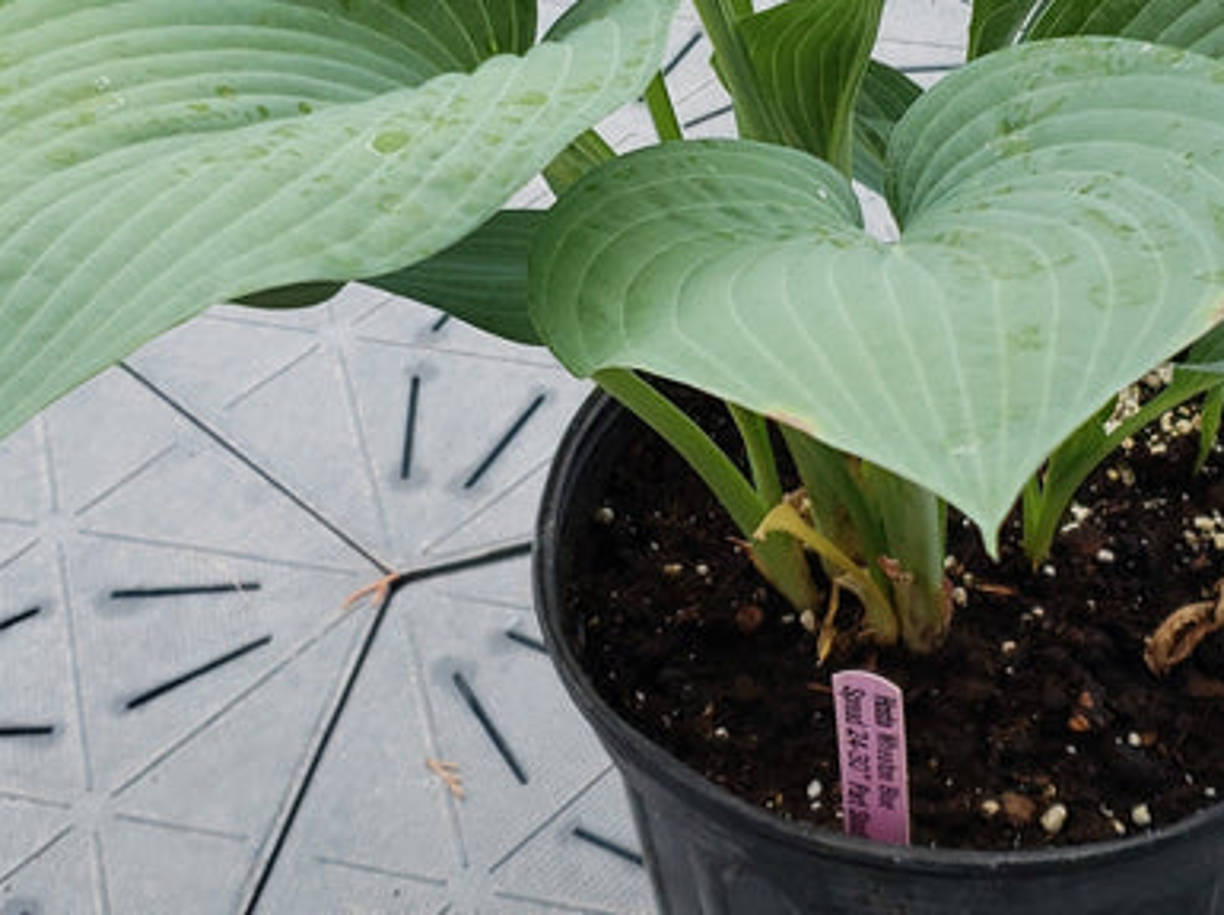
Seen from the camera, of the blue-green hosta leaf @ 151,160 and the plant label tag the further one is the plant label tag.
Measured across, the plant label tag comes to sixteen millimetres.
